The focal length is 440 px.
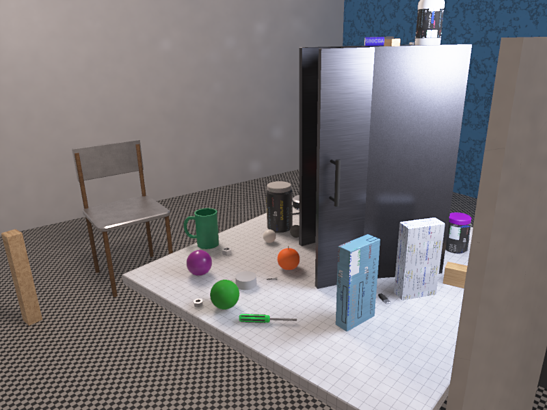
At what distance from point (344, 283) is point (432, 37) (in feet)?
1.981

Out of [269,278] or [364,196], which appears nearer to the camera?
[364,196]

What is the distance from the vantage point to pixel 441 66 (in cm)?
95.2

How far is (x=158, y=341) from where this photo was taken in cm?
226.7

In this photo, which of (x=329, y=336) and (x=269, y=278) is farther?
(x=269, y=278)

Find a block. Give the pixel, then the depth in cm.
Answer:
[455, 275], 106.5 cm

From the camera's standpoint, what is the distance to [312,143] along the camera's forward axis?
3.962ft

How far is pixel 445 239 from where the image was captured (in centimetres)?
110.1

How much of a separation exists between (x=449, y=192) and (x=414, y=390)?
49.4 centimetres

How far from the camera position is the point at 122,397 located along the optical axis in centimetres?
191.1

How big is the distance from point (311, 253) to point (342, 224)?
246mm

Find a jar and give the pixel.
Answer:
(458, 233)

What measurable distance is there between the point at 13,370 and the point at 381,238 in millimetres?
1933

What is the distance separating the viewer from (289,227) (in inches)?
55.13

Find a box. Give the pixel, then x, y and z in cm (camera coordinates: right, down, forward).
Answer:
(357, 281), at (16.9, 15.5, 89.0)

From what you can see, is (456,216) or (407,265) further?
(456,216)

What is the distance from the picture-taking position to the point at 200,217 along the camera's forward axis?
1263mm

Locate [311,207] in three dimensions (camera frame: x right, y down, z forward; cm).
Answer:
(10.9, 0.7, 127.1)

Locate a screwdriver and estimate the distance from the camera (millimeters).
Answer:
(260, 318), 942 millimeters

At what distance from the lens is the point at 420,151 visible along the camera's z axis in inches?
39.91

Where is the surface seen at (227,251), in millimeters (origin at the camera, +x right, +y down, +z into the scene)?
(-131, 131, 1251)
